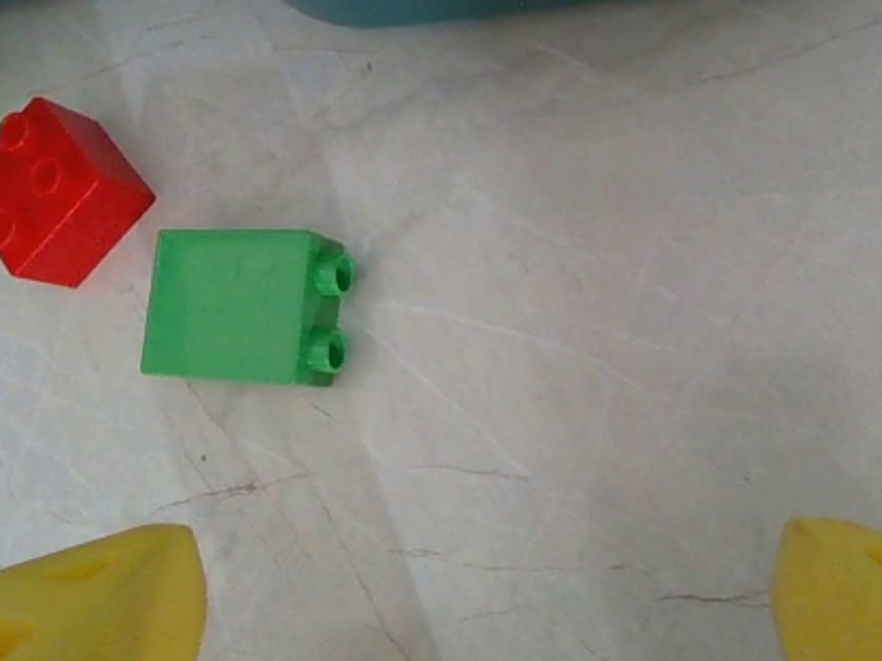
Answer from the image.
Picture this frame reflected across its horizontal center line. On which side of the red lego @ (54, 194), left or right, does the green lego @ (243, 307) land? right
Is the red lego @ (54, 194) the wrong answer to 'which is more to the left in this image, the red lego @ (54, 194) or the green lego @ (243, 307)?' no
